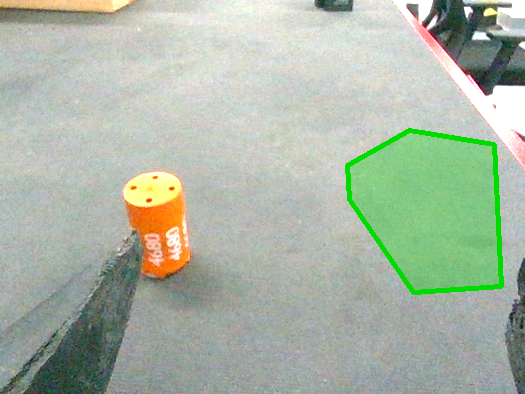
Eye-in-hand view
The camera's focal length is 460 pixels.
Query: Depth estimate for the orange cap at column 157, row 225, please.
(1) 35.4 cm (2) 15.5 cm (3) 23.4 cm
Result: (1)
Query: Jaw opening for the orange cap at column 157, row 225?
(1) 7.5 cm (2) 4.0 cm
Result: (2)
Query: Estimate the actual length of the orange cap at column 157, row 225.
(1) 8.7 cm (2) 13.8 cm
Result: (1)
